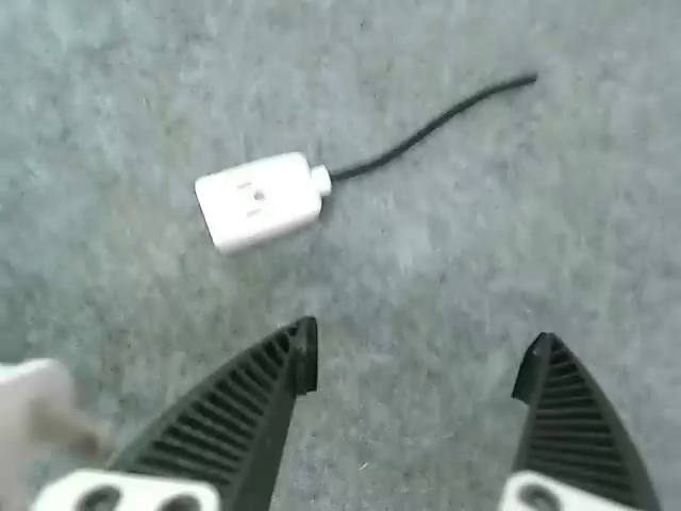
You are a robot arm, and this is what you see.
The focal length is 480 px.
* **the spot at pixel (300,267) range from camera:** 9 inches
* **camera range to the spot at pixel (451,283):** 9 inches
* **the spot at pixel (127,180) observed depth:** 9 inches
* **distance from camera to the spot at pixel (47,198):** 9 inches
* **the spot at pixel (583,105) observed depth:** 10 inches
